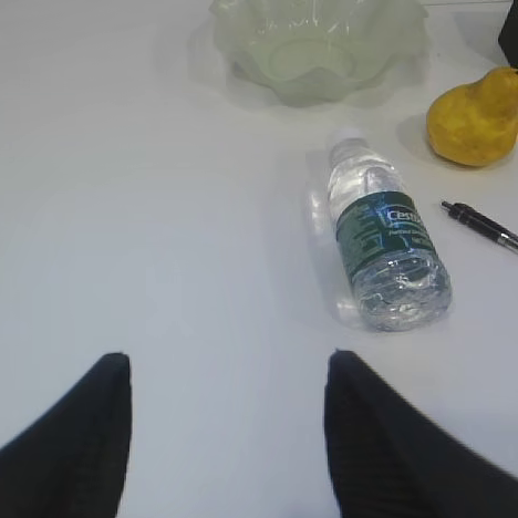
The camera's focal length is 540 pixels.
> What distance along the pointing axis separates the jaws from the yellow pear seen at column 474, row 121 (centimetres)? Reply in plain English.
Ignoring sideways offset, the yellow pear seen at column 474, row 121 is ahead of the fingertips along the approach axis by 35.4 centimetres.
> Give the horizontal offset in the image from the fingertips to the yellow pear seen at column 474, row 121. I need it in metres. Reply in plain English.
The side offset from the fingertips to the yellow pear seen at column 474, row 121 works out to 0.204 metres right.
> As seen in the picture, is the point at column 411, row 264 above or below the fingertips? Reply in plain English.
In the picture, the point at column 411, row 264 is above the fingertips.
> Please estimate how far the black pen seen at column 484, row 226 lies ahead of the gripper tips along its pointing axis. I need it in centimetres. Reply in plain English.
Along the tool axis, the black pen seen at column 484, row 226 sits beyond the tool tip by 31.0 centimetres.
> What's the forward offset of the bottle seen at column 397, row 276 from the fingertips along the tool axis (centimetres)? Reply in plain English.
The approach-axis offset between the TCP and the bottle seen at column 397, row 276 is 21.9 centimetres.
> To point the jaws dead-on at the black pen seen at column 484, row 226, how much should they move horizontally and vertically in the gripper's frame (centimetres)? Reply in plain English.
To center the black pen seen at column 484, row 226 on the tool axis, the gripper moves 20.6 centimetres right and 6.7 centimetres down.
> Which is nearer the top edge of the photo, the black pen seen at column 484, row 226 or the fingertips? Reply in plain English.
The black pen seen at column 484, row 226 is closer to the top edge than the fingertips.
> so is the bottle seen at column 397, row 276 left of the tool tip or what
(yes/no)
No.
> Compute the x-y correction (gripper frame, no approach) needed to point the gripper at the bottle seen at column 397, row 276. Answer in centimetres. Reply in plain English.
The sideways and vertical offset from the gripper's axis to the bottle seen at column 397, row 276 is 11.2 centimetres right and 7.0 centimetres down.
